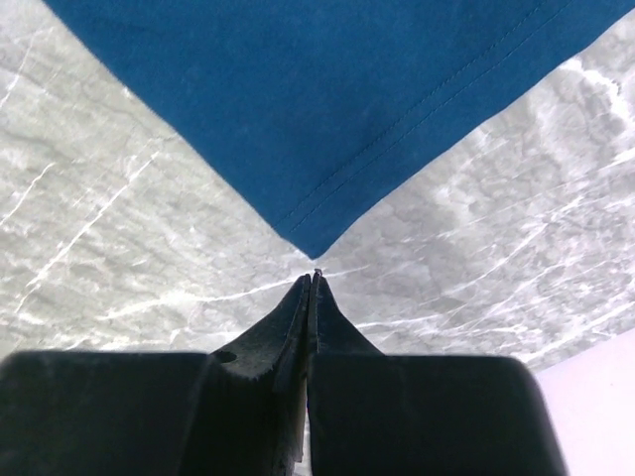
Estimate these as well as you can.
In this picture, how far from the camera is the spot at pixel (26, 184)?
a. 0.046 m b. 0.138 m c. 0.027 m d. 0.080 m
b
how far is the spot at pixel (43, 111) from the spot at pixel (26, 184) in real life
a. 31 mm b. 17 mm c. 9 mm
a
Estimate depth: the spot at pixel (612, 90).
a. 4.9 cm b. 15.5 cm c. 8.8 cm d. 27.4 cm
b
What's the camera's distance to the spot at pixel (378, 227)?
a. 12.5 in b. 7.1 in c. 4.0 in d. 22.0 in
b
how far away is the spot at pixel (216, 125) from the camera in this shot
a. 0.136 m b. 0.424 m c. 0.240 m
a
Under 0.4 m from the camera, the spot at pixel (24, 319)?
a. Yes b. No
a
